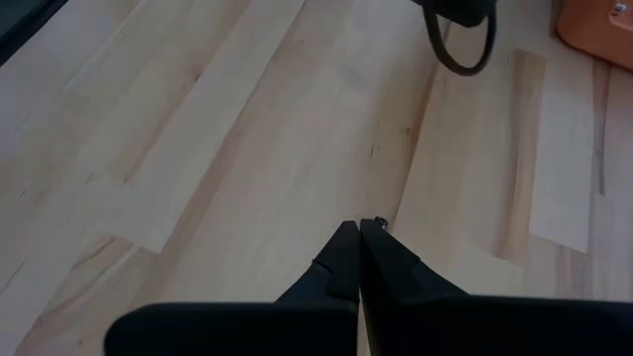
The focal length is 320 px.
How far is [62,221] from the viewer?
0.214 meters

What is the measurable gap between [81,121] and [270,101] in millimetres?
144

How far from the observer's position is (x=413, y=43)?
0.960 ft

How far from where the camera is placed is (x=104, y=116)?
0.246 m

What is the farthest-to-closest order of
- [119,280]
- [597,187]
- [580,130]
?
[580,130]
[597,187]
[119,280]

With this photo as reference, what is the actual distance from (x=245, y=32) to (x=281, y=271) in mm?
210

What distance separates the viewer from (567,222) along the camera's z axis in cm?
23.2

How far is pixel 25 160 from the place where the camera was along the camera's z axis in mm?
229

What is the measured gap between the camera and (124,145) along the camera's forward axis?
0.238 m

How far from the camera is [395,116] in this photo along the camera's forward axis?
260mm

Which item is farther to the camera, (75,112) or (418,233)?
(75,112)

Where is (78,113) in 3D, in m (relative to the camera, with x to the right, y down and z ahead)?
(-0.185, -0.051, 0.246)

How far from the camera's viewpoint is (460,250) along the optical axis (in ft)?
0.723

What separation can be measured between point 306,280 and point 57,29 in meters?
0.343

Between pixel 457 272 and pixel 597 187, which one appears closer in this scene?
pixel 457 272

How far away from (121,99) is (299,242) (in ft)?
0.596

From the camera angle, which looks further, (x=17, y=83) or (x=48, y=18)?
(x=48, y=18)

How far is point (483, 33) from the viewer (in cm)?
30.2

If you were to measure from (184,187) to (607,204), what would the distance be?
312mm

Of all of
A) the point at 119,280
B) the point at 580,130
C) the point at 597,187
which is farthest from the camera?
the point at 580,130

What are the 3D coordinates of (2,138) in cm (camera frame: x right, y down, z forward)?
(-23.2, -3.0, 23.5)

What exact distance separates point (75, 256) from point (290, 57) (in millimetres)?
216

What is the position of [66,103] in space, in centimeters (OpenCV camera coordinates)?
(-19.7, -5.9, 24.9)
